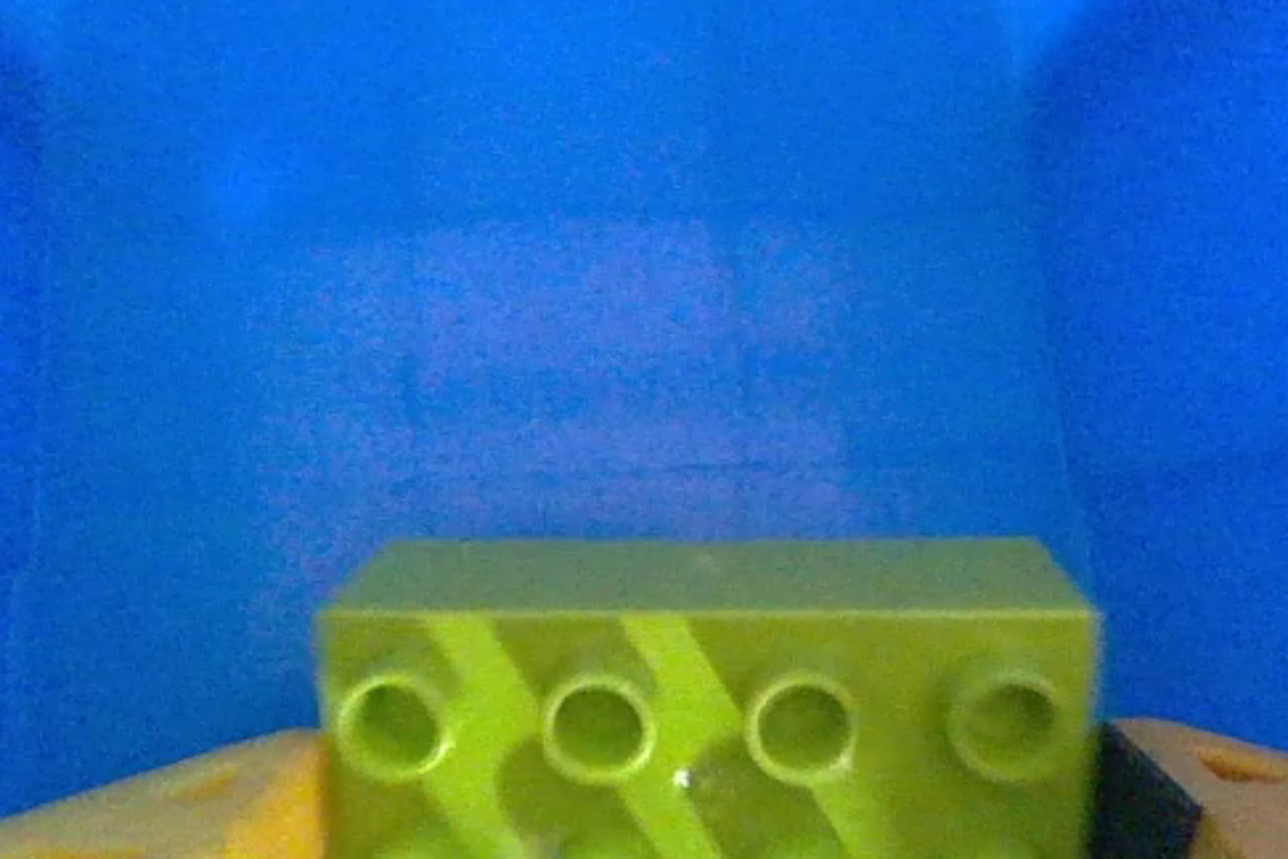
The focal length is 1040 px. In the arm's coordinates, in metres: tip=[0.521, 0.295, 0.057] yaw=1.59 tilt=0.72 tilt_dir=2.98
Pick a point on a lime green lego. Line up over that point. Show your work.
Lime green lego: at (708, 746)
Going straight down, the gripper lands at: (717, 783)
Offset right in the picture ≈ -0.002 m
Offset up in the picture ≈ 0.004 m
Picture right, in the arm's axes = (cos(yaw), sin(yaw)) = (cos(1.59), sin(1.59)) = (-0.019, 1.000)
Picture up, in the arm's axes = (-sin(yaw), cos(yaw)) = (-1.000, -0.019)
Move = offset right × picture right + offset up × picture up = -0.002 × (-0.019, 1.000) + 0.004 × (-1.000, -0.019) = (-0.004, -0.002) m
Goal = tip + move = (0.521, 0.295) + (-0.004, -0.002) = (0.517, 0.293) m
Length of the move = √((-0.004)² + (-0.002)²) = 0.004 m
Lined up to begin with (within 0.02 m)? 0.004 < 0.02, so yes
